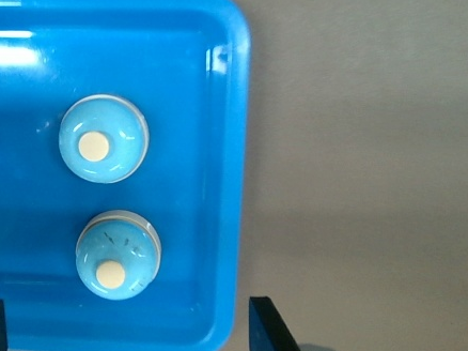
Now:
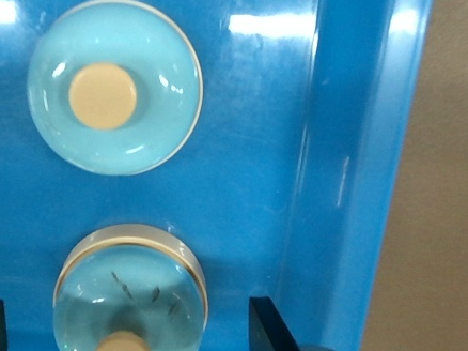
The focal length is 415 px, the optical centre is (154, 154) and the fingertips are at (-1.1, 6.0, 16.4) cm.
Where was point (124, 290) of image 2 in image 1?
[110, 240]
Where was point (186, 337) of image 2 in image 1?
[144, 264]
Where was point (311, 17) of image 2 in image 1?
[201, 94]
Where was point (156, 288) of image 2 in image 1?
[126, 239]
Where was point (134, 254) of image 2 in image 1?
[115, 224]
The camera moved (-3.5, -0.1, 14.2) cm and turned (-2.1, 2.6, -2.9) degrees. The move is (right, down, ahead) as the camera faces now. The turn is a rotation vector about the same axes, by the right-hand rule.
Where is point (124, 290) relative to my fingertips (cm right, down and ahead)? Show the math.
In image 1: (110, 240)
Lens distortion: small
With the camera's turn undone = (110, 240) rotated by (2.1, -2.6, 2.9) degrees = (87, 222)
Shift in y = 222 - 290 = -68 px
Pixels from centre = 222 - 154 = 68 px
Depth = (focal length * move down - pixels from centre * move ahead) / shift = (415 * (-0.1) - 68 * 14.2) / (-68) = (-41.5 - 965.6) / (-68) = -1007.1 / (-68) = 14.8 cm
Right of the camera = (x - centre x) * depth / focal length = (124 - 154) * 14.8 / 415 = -1.1 cm
Down from the camera = (y - centre y) * depth / focal length = (290 - 154) * 14.8 / 415 = 4.9 cm
Offset = (right, down, depth) - fingertips = (-1.1, 4.9, 14.8) - (-1.1, 6.0, 16.4) = (0.0, -1.1, -1.6) cm
Between the fingers? maybe
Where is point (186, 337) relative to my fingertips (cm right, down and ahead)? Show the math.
In image 1: (144, 264)
Lens distortion: small
With the camera's turn undone = (144, 264) rotated by (2.1, -2.6, 2.9) degrees = (120, 247)
Shift in y = 247 - 337 = -90 px
Pixels from centre = 247 - 154 = 93 px
Depth = (focal length * move down - pixels from centre * move ahead) / shift = (415 * (-0.1) - 93 * 14.2) / (-90) = (-41.5 - 1320.6) / (-90) = -1362.1 / (-90) = 15.1 cm
Right of the camera = (x - centre x) * depth / focal length = (186 - 154) * 15.1 / 415 = 1.2 cm
Down from the camera = (y - centre y) * depth / focal length = (337 - 154) * 15.1 / 415 = 6.7 cm
Offset = (right, down, depth) - fingertips = (1.2, 6.7, 15.1) - (-1.1, 6.0, 16.4) = (2.3, 0.7, -1.3) cm
Between the fingers? maybe
